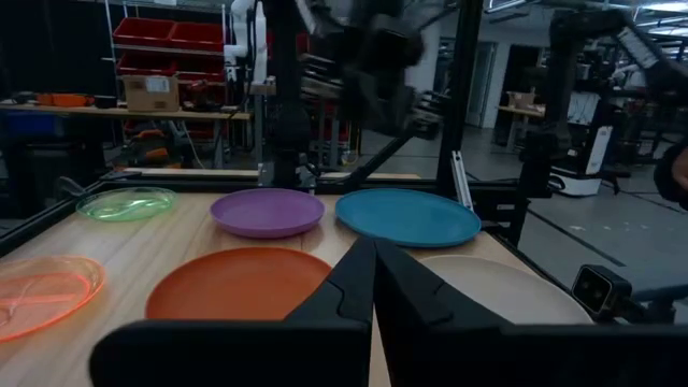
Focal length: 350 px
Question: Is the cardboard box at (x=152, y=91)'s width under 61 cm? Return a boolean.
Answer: true

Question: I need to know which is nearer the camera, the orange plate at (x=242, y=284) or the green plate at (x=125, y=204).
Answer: the orange plate

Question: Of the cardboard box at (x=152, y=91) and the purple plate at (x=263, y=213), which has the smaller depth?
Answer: the purple plate

